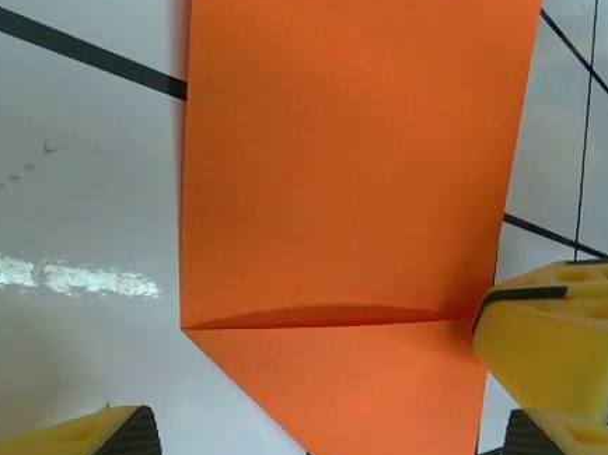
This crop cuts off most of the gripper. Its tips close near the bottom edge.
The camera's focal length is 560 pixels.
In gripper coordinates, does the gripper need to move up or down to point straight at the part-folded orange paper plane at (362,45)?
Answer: up
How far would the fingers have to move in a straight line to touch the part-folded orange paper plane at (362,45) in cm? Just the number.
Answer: 9
